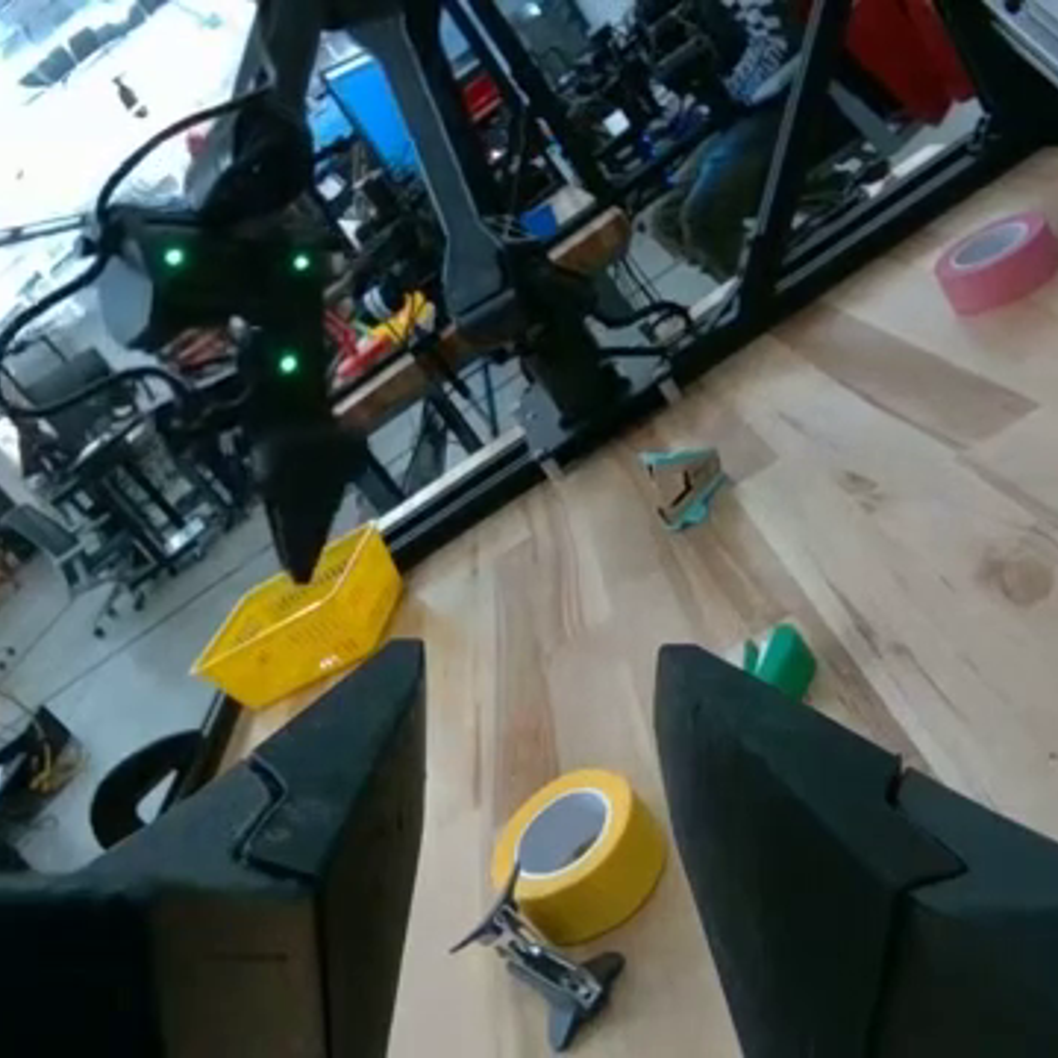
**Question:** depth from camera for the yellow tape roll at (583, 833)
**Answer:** 35.0 cm

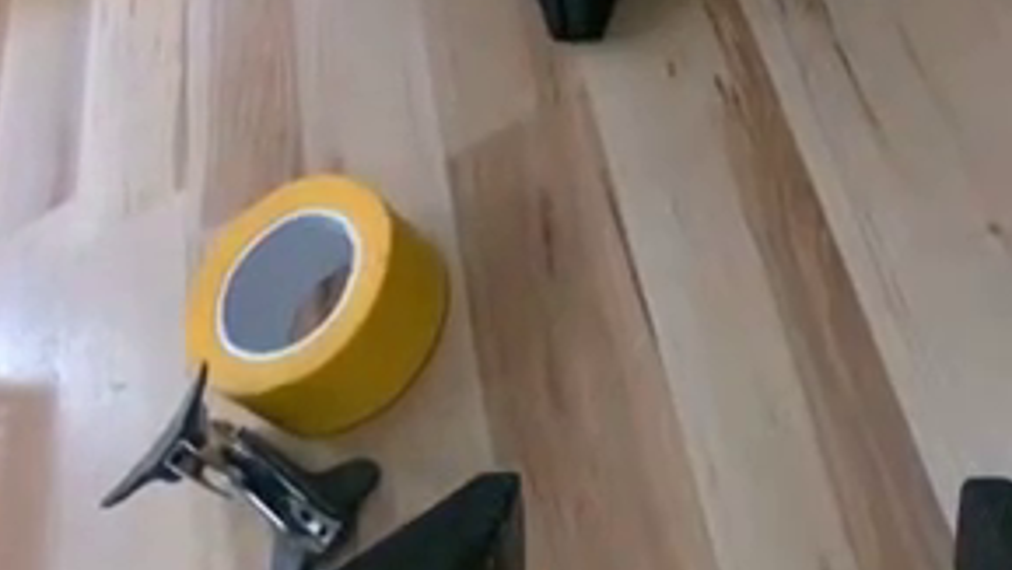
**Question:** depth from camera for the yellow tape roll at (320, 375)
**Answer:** 26.1 cm

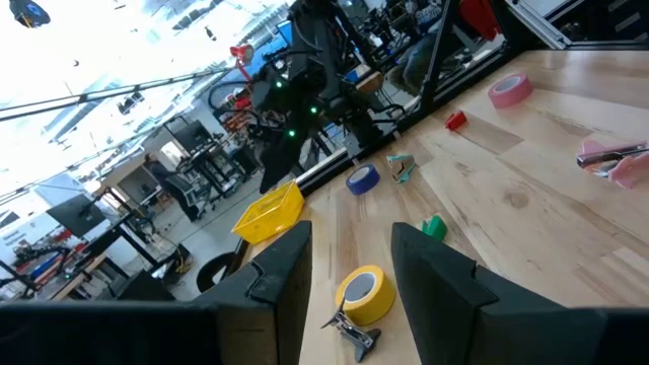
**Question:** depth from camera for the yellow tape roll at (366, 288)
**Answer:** 35.0 cm

